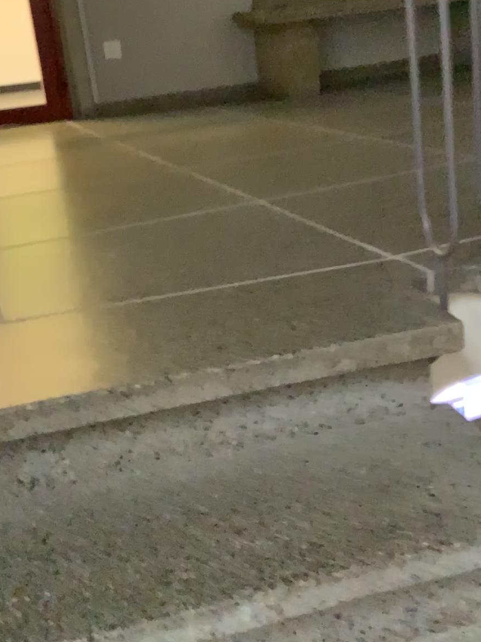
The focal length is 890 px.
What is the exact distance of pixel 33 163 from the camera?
3354 millimetres

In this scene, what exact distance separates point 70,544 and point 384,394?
0.53 meters

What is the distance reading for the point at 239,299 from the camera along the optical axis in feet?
5.09

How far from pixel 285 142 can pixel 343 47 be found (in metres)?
1.76

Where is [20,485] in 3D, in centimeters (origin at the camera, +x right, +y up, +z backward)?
(-32, -24, -131)

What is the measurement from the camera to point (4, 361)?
140 centimetres

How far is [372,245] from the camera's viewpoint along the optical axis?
1.80 meters

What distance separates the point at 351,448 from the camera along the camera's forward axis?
52.9 inches

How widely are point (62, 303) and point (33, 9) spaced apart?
3385mm

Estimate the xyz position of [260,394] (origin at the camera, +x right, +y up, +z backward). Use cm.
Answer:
(3, -11, -137)

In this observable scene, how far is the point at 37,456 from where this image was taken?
1.33 meters

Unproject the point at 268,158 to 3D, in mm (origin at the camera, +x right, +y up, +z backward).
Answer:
(92, 528, -2857)

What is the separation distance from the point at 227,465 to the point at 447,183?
65 centimetres

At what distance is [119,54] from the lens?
466cm

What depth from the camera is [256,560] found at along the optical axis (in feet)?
3.69

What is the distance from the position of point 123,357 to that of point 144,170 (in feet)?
5.31

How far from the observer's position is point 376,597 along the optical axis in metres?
1.16
